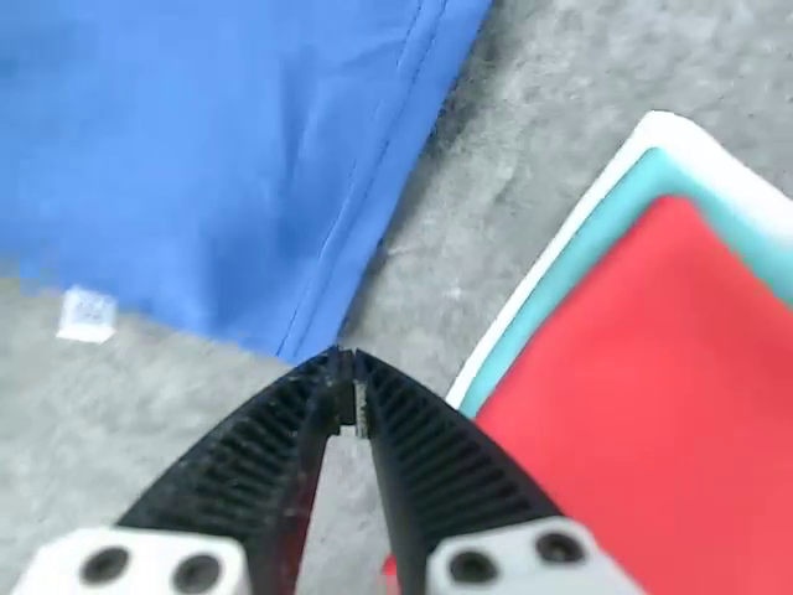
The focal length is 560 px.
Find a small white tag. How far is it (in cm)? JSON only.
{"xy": [86, 314], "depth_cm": 20.4}
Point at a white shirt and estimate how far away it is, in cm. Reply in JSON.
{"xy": [669, 130], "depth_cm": 17.6}
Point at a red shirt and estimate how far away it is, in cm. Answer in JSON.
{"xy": [644, 373], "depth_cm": 17.3}
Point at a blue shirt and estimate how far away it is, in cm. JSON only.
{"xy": [212, 149], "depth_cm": 18.4}
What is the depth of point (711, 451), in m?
0.182
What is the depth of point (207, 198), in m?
0.189
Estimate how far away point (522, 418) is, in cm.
17.7
